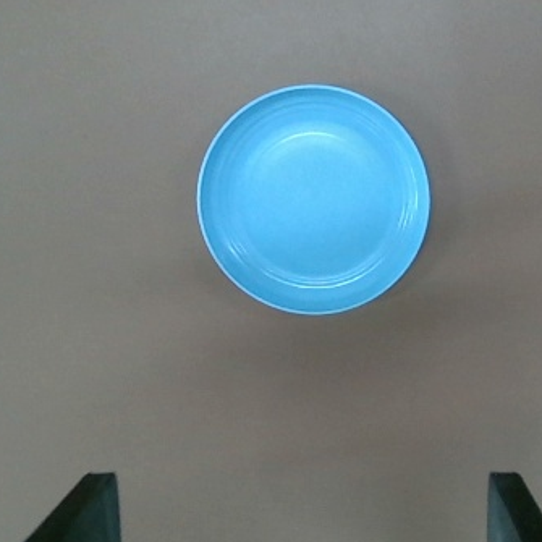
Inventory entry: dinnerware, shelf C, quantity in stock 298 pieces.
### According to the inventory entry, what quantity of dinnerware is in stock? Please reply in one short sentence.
The quantity in stock is 298 pieces.

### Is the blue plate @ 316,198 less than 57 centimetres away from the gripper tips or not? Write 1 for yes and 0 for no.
1

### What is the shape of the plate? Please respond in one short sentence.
The plate is round.

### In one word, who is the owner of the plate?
Unknown

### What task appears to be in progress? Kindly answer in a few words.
Possibly approaching a plate to grasp it

